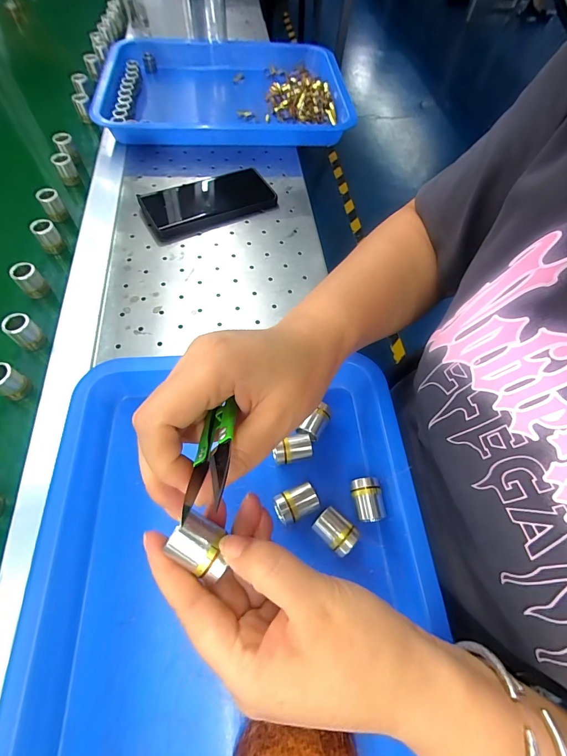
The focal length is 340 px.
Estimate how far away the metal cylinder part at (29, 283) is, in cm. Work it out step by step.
Edges: (15, 263), (44, 297)
Real span parallel to the image plane ~ 4.7 cm
Span in pixels = sqrt((44 - 15)**2 + (297 - 263)**2) = 45 px
Distance from the camera = focal length * real span / span in pixels = 340 * 4.7 / 45 = 35.5 cm
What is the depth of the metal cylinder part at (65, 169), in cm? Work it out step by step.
Edges: (56, 152), (75, 185)
Real span parallel to the image plane ~ 5.1 cm
Span in pixels = sqrt((75 - 56)**2 + (185 - 152)**2) = 38 px
Distance from the camera = focal length * real span / span in pixels = 340 * 5.1 / 38 = 45.6 cm
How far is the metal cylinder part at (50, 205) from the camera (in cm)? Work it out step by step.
Edges: (41, 188), (64, 221)
Real span parallel to the image plane ~ 5.0 cm
Span in pixels = sqrt((64 - 41)**2 + (221 - 188)**2) = 40 px
Distance from the camera = focal length * real span / span in pixels = 340 * 5.0 / 40 = 42.5 cm
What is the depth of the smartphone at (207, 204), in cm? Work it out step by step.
Edges: (146, 222), (274, 191)
Real span parallel to the image plane ~ 17.3 cm
Span in pixels = sqrt((274 - 146)**2 + (222 - 191)**2) = 132 px
Distance from the camera = focal length * real span / span in pixels = 340 * 17.3 / 132 = 44.6 cm
